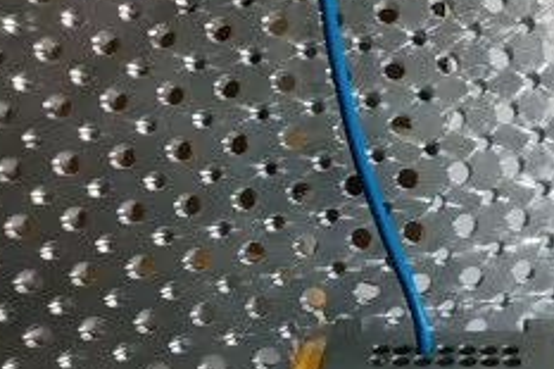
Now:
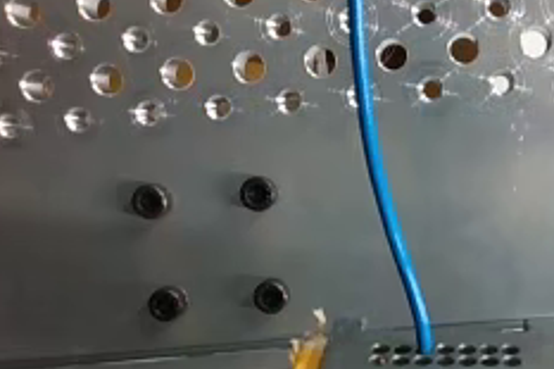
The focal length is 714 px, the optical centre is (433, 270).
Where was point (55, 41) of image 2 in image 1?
[63, 356]
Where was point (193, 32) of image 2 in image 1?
[170, 343]
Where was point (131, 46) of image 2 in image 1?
[123, 356]
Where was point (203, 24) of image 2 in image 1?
[178, 338]
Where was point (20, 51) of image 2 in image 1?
[35, 364]
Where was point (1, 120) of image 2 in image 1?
out of view
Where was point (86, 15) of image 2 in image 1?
[88, 336]
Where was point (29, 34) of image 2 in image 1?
[43, 352]
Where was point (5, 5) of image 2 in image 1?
[24, 332]
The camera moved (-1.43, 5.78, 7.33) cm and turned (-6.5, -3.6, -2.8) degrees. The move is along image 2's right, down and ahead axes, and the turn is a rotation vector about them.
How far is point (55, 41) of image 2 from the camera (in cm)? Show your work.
Same point in image 1: (63, 356)
Lens distortion: small
Corrected for the turn = (63, 356) rotated by (6.5, 3.6, 2.8) degrees = (118, 257)
Parallax in y = 257 - 41 = 216 px
Pixels from centre = 257 - 270 = -13 px
Depth = (focal length * move down - pixels from centre * move ahead) / parallax = (714 * 5.78 - (-13) * 7.33) / 216 = (4126.92 - (-95.29)) / 216 = 4222.21 / 216 = 19.5 cm
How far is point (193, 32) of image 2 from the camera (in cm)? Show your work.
Same point in image 1: (170, 343)
Lens distortion: small
Corrected for the turn = (170, 343) rotated by (6.5, 3.6, 2.8) degrees = (220, 250)
Parallax in y = 250 - 32 = 218 px
Pixels from centre = 250 - 270 = -20 px
Depth = (focal length * move down - pixels from centre * move ahead) / parallax = (714 * 5.78 - (-20) * 7.33) / 218 = (4126.92 - (-146.6)) / 218 = 4273.52 / 218 = 19.6 cm
